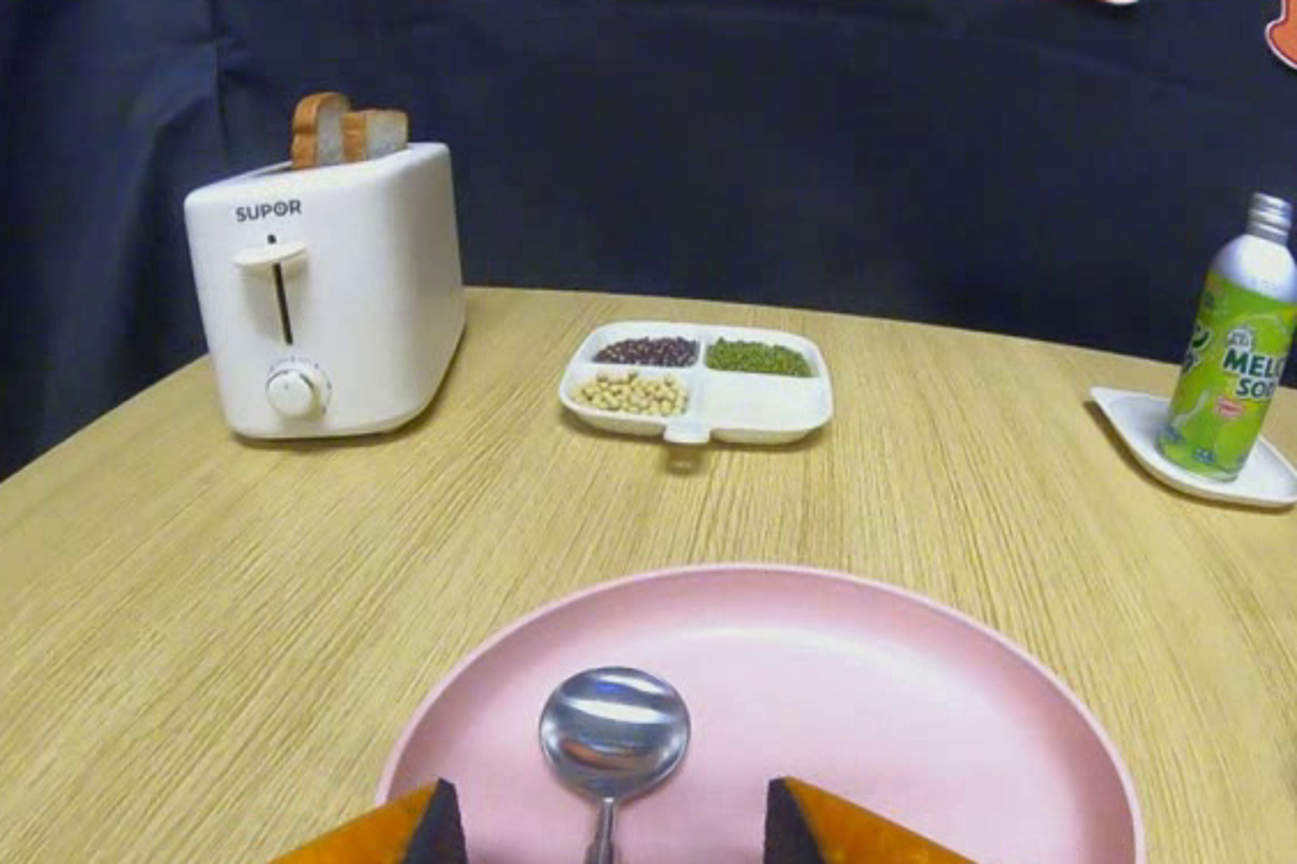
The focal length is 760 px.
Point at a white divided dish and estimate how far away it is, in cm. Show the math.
Position in the image: (701, 385)
Edge pixels: (561, 377), (832, 391)
Span in the image = √((832 - 561)² + (391 - 377)²) = 271 px
Physical span ≈ 16.2 cm
Distance from the camera = focal length · physical span / span in the image = 760 · 16.2 / 271 = 45.4 cm
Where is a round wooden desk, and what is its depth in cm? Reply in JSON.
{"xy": [137, 648], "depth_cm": 24.5}
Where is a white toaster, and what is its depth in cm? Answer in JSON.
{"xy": [325, 291], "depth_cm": 34.0}
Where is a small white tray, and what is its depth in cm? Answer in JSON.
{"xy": [1252, 489], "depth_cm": 33.9}
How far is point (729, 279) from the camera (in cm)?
69.9
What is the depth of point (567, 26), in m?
0.59
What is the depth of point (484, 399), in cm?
45.4
